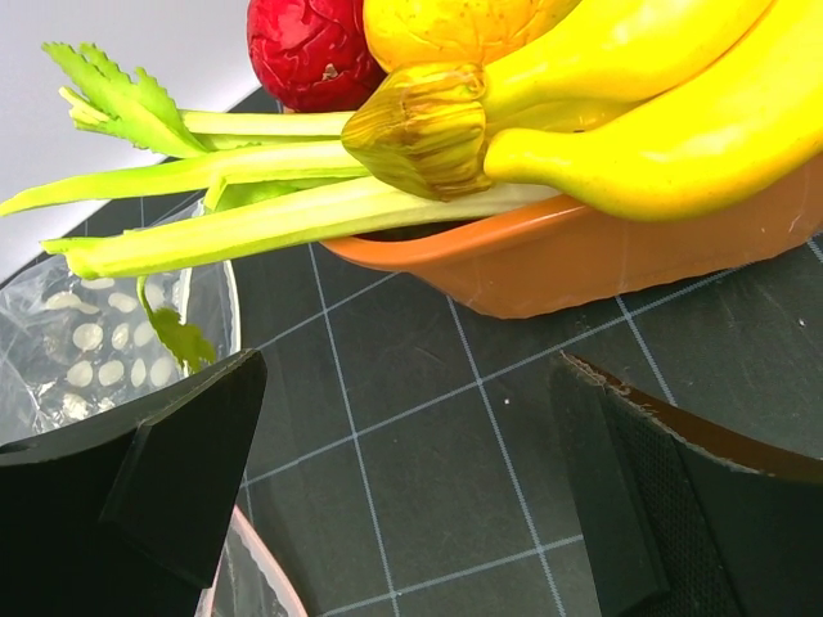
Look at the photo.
If you reflected this image in a mirror held along its side edge, would the reflection show the red fruit located at [313, 61] to the right or left of the banana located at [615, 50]?
right
Were the two exactly the same model, which would appear tinier in this gripper's view, the red fruit located at [313, 61] or the banana?
the red fruit
Would a right-to-left scan of this photo reach the red fruit located at [313, 61] before the banana?
no
Is it correct to say that the red fruit located at [313, 61] sits farther from the camera than the banana?
yes
